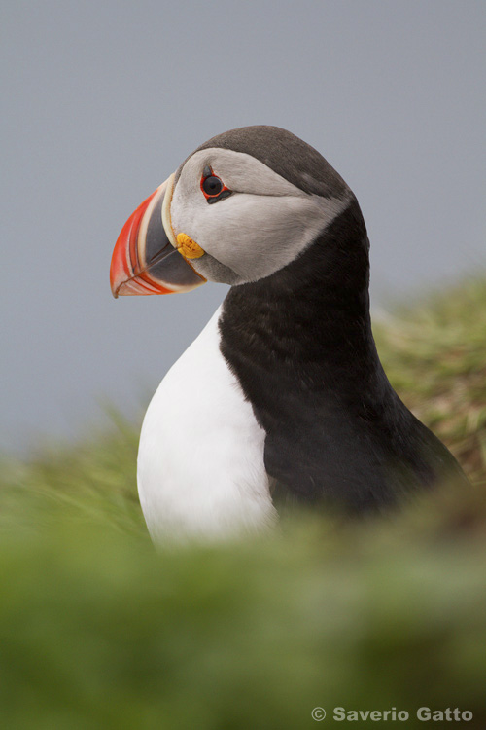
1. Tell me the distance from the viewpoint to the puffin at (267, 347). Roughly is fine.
0.39 meters.
